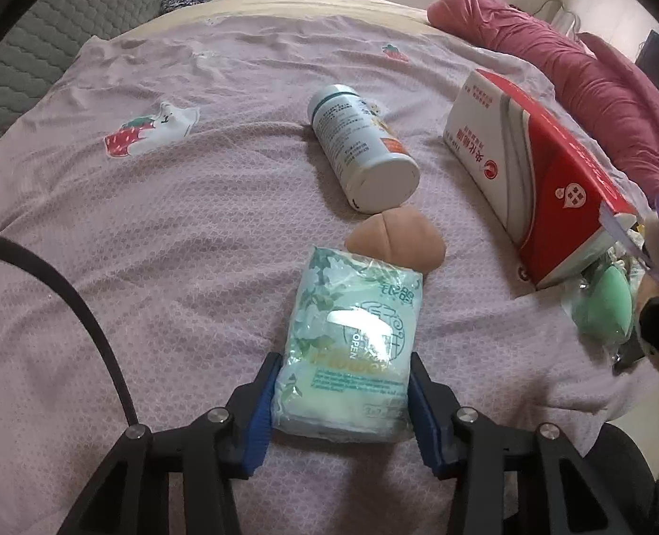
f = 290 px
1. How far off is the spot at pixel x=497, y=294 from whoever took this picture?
Roughly 6.5 inches.
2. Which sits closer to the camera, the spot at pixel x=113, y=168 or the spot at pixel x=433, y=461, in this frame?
The spot at pixel x=433, y=461.
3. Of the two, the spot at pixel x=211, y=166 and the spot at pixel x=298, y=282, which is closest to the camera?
The spot at pixel x=298, y=282.
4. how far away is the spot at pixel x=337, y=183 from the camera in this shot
Roughly 7.6 inches.
